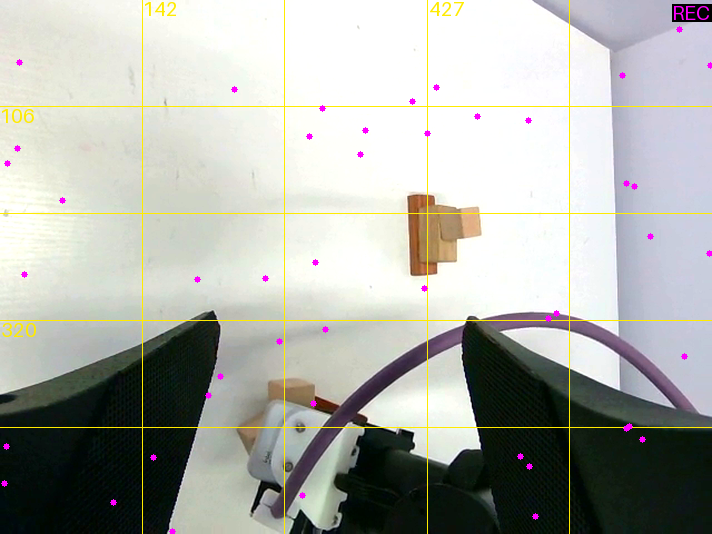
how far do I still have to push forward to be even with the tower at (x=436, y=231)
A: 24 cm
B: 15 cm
A
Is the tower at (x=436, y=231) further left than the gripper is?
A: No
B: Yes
A
